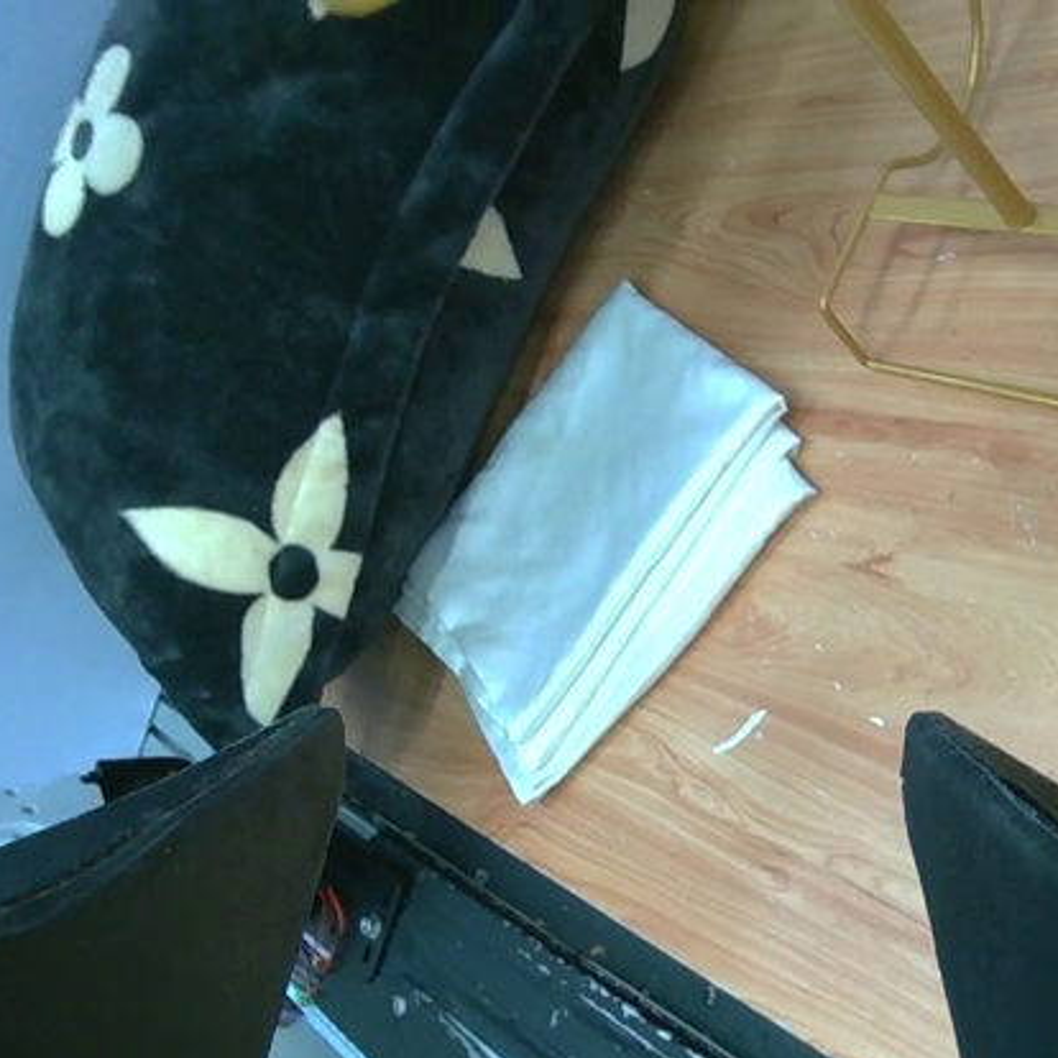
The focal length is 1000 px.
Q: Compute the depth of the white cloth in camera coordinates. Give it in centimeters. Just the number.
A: 53.2
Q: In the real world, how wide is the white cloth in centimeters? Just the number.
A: 23.5
